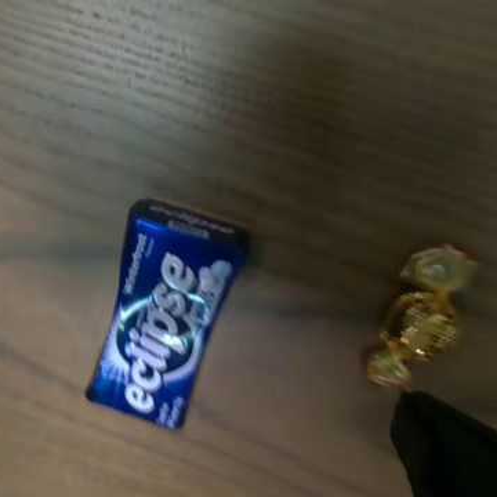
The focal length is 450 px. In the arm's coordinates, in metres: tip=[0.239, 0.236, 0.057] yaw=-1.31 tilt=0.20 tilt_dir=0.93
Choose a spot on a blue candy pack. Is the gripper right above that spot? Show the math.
Blue candy pack: pixel (167, 329)
Going straight down, the gripper lands at: (210, 299)
Gap right in the picture ≈ -0.014 m
Gap up in the picture ≈ -0.012 m
Picture right, in the arm's axes = (cos(yaw), sin(yaw)) = (cos(-1.31), sin(-1.31)) = (0.258, -0.966)
Picture up, in the arm's axes = (-sin(yaw), cos(yaw)) = (0.966, 0.258)
Move = gap right · picture right + gap up · picture up = -0.014 · (0.258, -0.966) + (-0.012) · (0.966, 0.258) = (-0.015, 0.010) m
Goal = tip + move = (0.239, 0.236) + (-0.015, 0.010) = (0.224, 0.246) m
Distance to move = √((-0.015)² + 0.010²) = 0.018 m
Lined up (within 0.02 m)? 0.018 < 0.02, so yes
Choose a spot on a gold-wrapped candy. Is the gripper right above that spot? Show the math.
Gold-wrapped candy: pixel (417, 318)
Going straight down, the gripper lands at: (210, 299)
Gap right in the picture ≈ 0.068 m
Gap up in the picture ≈ -0.007 m
Picture right, in the arm's axes = (cos(yaw), sin(yaw)) = (cos(-1.31), sin(-1.31)) = (0.258, -0.966)
Picture up, in the arm's axes = (-sin(yaw), cos(yaw)) = (0.966, 0.258)
Move = gap right · picture right + gap up · picture up = 0.068 · (0.258, -0.966) + (-0.007) · (0.966, 0.258) = (0.011, -0.067) m
Goal = tip + move = (0.239, 0.236) + (0.011, -0.067) = (0.250, 0.169) m
Distance to move = √(0.011² + (-0.067)²) = 0.068 m
Lined up (within 0.02 m)? 0.068 ≥ 0.02, so no
